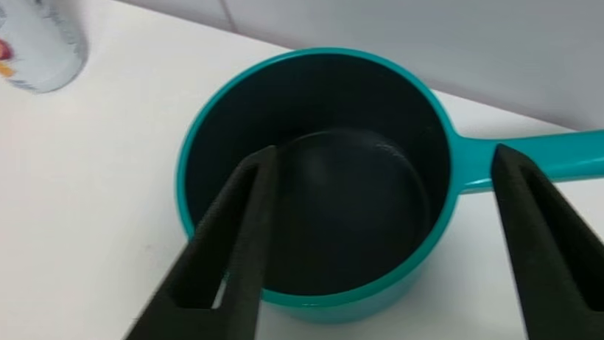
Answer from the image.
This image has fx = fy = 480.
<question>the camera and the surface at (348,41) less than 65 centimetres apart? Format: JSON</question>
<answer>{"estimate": true}</answer>
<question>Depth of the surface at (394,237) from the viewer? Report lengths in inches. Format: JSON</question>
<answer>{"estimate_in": 9.4}</answer>
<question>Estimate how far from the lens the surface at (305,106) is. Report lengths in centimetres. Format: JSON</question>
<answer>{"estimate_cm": 24.8}</answer>
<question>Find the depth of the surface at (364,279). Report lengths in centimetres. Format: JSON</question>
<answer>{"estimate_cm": 23.2}</answer>
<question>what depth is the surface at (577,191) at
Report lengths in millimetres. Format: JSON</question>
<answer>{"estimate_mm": 235}</answer>
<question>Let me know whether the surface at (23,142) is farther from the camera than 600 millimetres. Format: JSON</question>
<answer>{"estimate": false}</answer>
